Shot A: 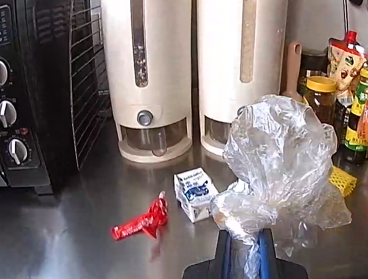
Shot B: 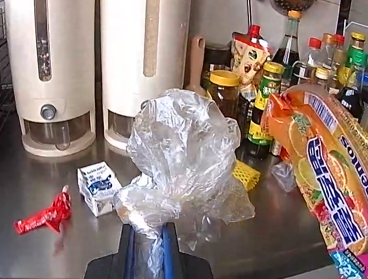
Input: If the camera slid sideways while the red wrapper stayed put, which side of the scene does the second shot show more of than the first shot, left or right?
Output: right
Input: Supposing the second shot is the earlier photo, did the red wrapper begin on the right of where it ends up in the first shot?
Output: no
